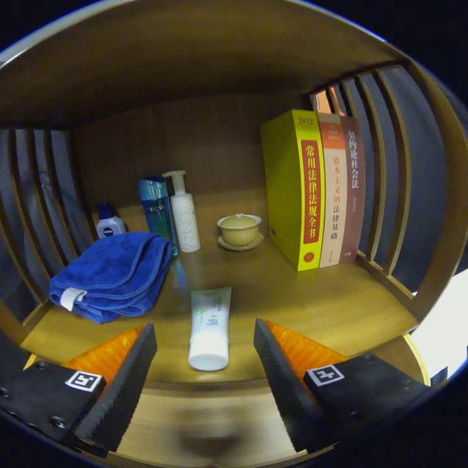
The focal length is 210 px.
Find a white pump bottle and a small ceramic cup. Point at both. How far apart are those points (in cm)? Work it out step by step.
White pump bottle: at (184, 216), depth ≈ 41.9 cm
Small ceramic cup: at (239, 225), depth ≈ 38.7 cm
Gap across the image ≈ 10.6 cm
Depth gap = 41.9 - 38.7 = 3.2 cm
Total distance = √(gap across the image² + depth gap²) = √(10.6² + 3.2²) = 11.1 cm
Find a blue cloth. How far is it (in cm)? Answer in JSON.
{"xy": [117, 270], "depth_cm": 28.2}
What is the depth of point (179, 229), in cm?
43.1
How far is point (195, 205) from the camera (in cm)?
45.9
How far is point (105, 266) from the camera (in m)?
0.28
